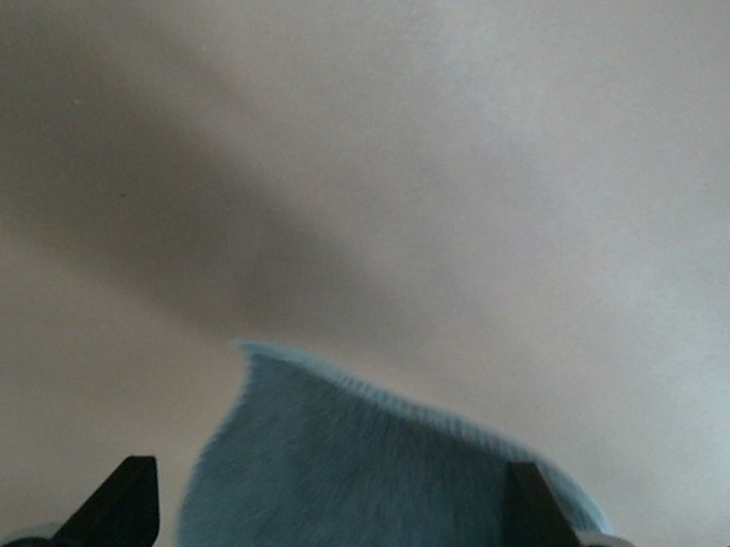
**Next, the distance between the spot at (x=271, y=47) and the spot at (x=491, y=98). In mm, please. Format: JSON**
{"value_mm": 140}

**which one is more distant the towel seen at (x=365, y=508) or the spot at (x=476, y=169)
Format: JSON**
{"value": "spot at (x=476, y=169)"}

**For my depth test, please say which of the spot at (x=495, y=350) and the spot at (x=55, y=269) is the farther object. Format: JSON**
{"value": "spot at (x=495, y=350)"}

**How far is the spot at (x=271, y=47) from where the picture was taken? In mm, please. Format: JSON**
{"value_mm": 315}

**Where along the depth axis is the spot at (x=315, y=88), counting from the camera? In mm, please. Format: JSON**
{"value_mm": 336}

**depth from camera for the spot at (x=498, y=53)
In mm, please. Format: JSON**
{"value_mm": 349}

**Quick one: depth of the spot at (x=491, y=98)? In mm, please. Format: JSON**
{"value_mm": 368}

